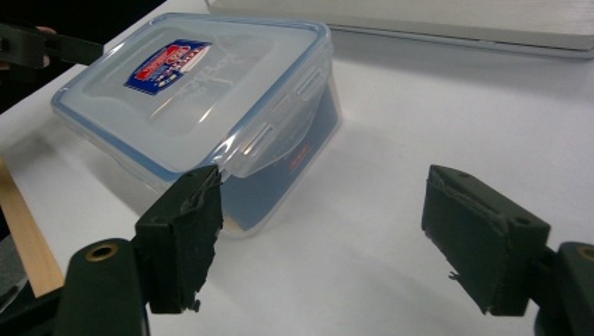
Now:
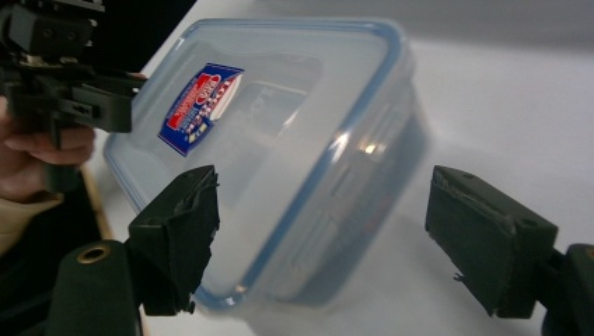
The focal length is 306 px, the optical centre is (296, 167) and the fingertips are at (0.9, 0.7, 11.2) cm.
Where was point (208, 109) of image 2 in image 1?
[177, 66]
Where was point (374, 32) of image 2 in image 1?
[309, 28]
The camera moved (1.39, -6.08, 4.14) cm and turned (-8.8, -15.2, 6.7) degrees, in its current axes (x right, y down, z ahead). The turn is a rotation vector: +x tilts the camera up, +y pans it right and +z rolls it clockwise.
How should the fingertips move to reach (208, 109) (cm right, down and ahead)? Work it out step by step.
Match in image 1: (177, 66)
Lens distortion: small
With the camera's turn undone = (177, 66) rotated by (8.8, 15.2, -6.7) degrees = (246, 30)
Disparity in y = 30 - 109 = -79 px
Pixels from centre = 30 - 167 = -137 px
Depth = (focal length * move down - pixels from centre * move ahead) / disparity = (306 * (-6.08) - (-137) * 4.14) / (-79) = (-1860.48 - (-567.18)) / (-79) = -1293.3 / (-79) = 16.4 cm
Right of the camera = (x - centre x) * depth / focal length = (208 - 296) * 16.4 / 306 = -4.7 cm
Down from the camera = (y - centre y) * depth / focal length = (109 - 167) * 16.4 / 306 = -3.1 cm
Offset = (right, down, depth) - fingertips = (-4.7, -3.1, 16.4) - (0.9, 0.7, 11.2) = (-5.6, -3.8, 5.2) cm
Would closing now pinch that exact spot? no
